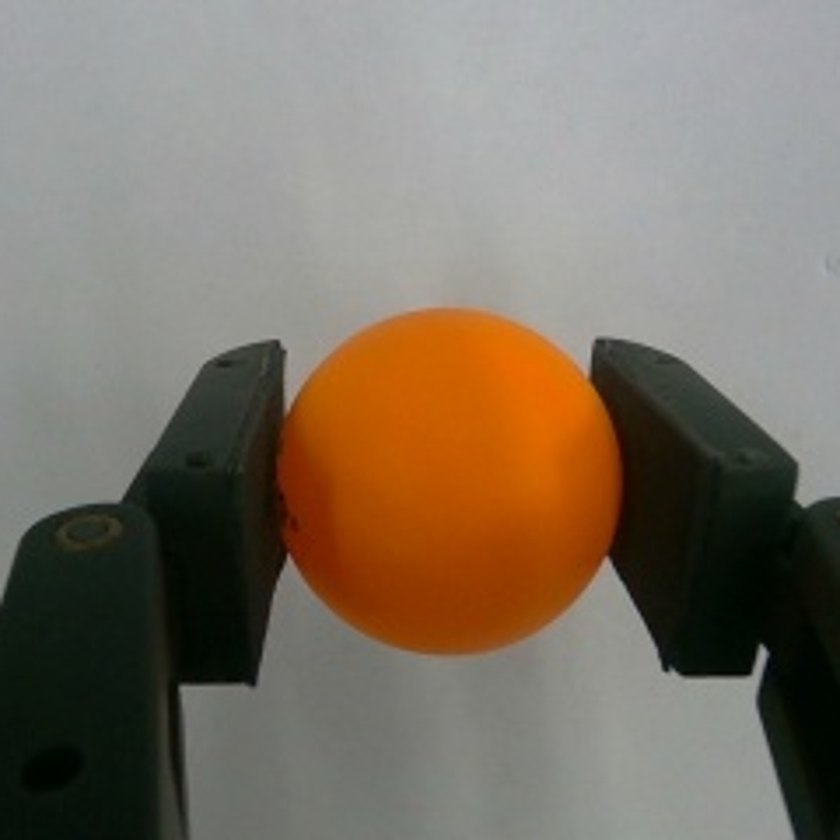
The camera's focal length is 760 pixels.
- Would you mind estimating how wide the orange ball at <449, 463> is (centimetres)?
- 4.1 centimetres
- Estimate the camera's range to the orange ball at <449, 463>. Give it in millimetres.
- 87 millimetres
